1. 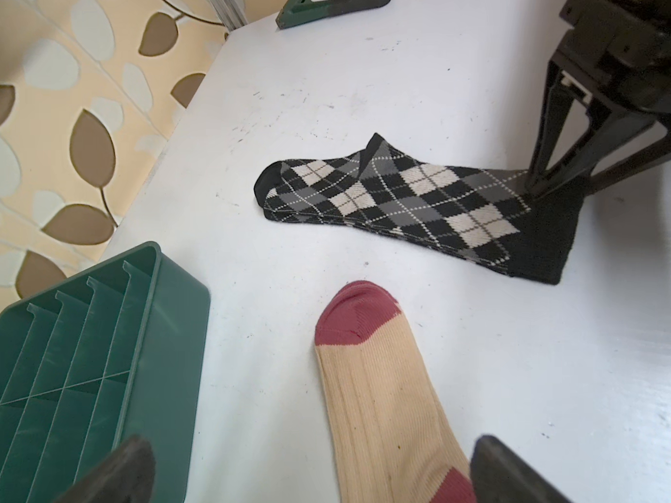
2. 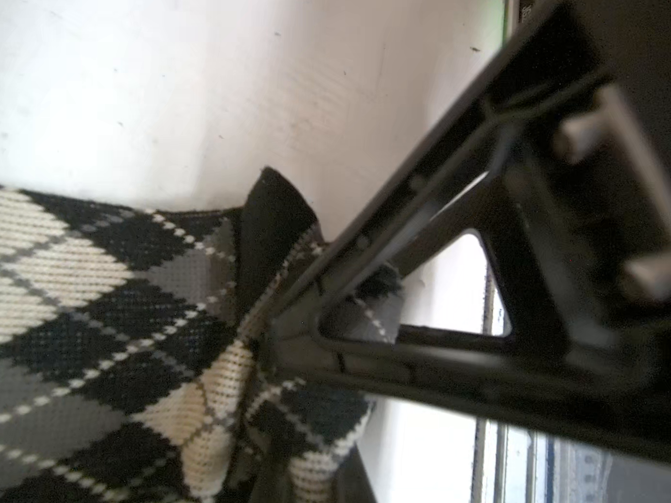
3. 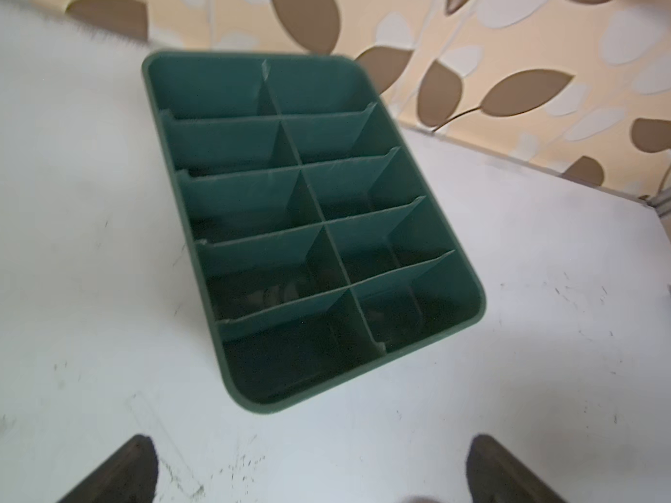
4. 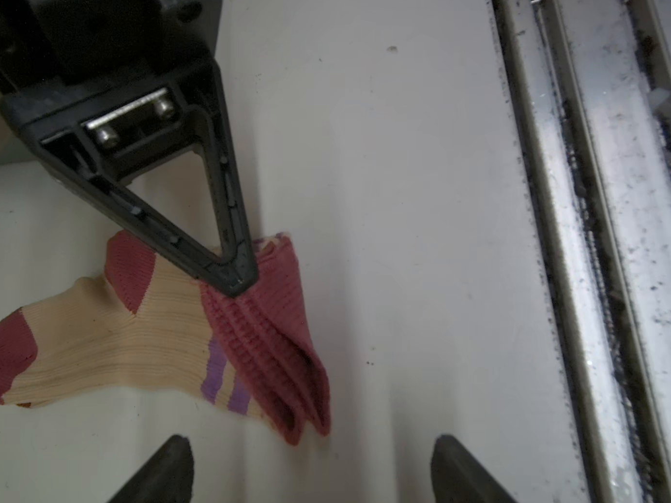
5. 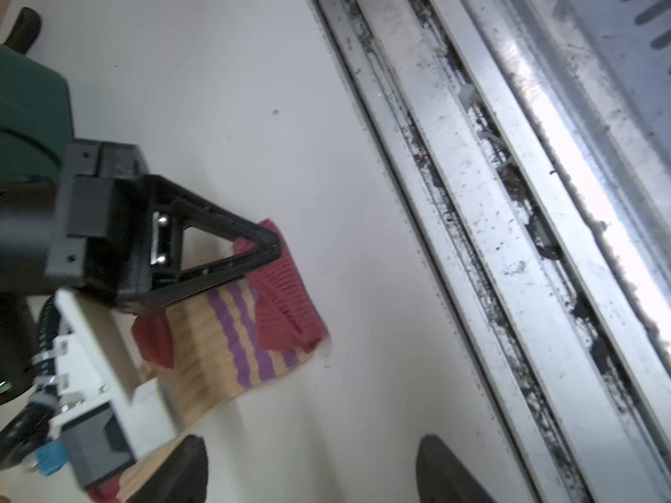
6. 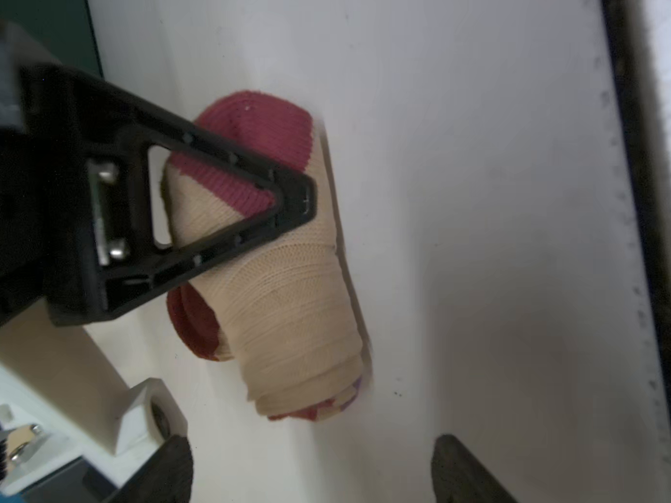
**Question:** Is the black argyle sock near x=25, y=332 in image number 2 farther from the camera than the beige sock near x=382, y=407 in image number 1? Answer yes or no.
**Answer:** no

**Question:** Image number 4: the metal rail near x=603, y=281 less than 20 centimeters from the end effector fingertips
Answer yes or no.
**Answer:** yes

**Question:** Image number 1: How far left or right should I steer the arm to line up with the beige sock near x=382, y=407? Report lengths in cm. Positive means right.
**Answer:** 5.1

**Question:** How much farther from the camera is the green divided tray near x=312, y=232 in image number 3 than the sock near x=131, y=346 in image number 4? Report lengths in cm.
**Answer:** 7.4

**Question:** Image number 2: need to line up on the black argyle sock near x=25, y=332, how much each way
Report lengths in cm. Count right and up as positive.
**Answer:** -7.1, 3.9

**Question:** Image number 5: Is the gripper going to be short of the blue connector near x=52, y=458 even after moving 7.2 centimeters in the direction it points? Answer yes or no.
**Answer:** no

